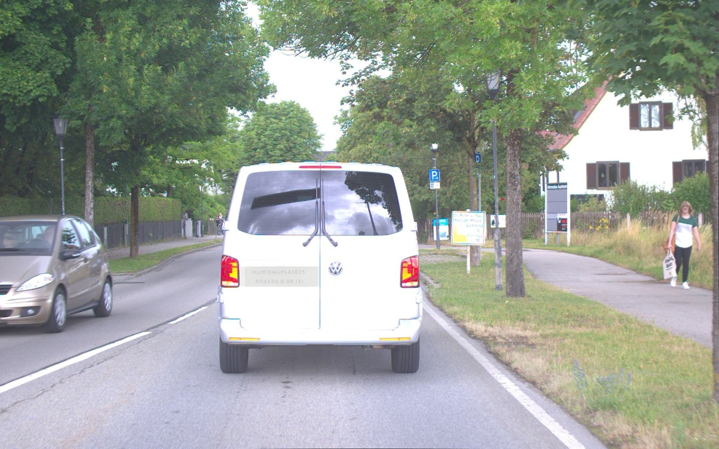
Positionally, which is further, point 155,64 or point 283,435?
point 155,64

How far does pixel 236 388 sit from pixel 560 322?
7162mm

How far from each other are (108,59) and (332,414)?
2322 centimetres

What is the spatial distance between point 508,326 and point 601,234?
3065 cm

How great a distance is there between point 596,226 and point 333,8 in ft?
118

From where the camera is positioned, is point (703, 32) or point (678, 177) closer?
point (703, 32)

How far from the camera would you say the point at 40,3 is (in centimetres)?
3230

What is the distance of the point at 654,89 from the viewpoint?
8.88 meters

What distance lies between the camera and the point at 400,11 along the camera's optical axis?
20.8 metres

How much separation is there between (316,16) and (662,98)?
40.2 ft

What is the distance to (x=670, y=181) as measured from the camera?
2338 inches

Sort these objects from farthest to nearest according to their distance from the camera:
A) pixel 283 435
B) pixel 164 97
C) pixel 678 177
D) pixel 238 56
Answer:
1. pixel 678 177
2. pixel 238 56
3. pixel 164 97
4. pixel 283 435

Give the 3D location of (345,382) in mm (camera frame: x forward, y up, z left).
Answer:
(11593, -1459, 103)

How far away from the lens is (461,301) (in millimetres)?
20811

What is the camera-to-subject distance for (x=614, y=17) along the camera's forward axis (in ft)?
29.5

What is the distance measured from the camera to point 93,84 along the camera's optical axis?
3288 cm

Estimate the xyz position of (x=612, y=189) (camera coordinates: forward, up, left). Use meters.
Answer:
(59.39, 1.38, -11.83)

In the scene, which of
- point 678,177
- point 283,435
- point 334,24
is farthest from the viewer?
point 678,177

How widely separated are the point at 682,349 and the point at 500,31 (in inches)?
212

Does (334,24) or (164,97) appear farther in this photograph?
(164,97)

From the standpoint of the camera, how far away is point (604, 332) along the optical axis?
16.1 metres

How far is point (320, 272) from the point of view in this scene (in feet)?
35.8

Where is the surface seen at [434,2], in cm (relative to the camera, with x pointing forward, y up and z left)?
(2059, 346, -125)
